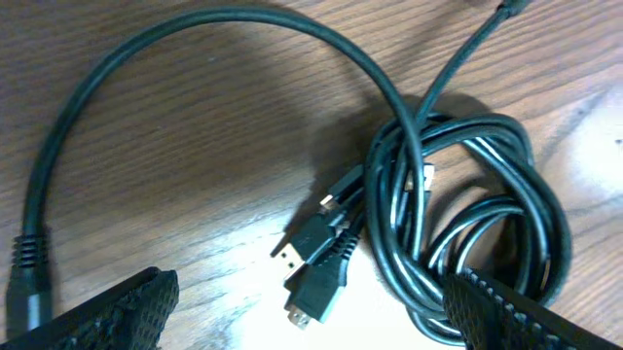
required lateral move for the knot located at (413, 146): right
the coil located at (478, 233) L/R: right
TCP to the knot located at (413, 146) along tool axis (inches): 2.0
TCP to the coil located at (478, 233) along tool axis (inches): 2.7
